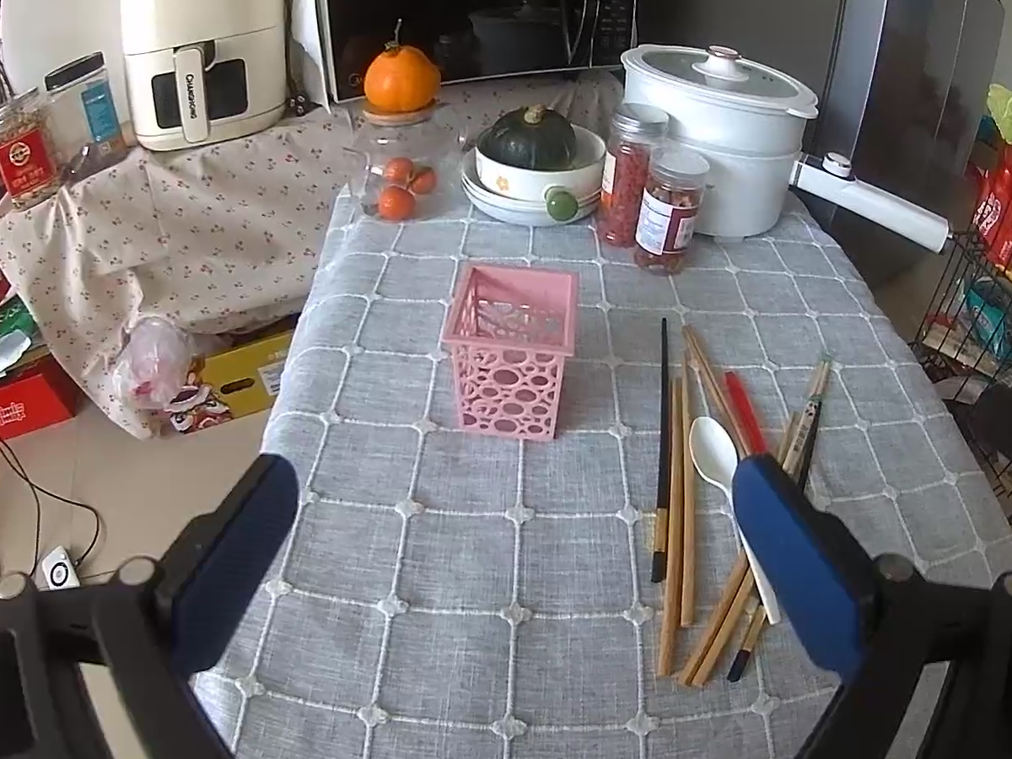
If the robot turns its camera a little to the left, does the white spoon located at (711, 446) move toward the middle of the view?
No
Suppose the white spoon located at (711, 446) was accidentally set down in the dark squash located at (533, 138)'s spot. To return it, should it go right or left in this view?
Right
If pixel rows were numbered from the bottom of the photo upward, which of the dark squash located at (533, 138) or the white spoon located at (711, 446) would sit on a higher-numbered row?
The dark squash
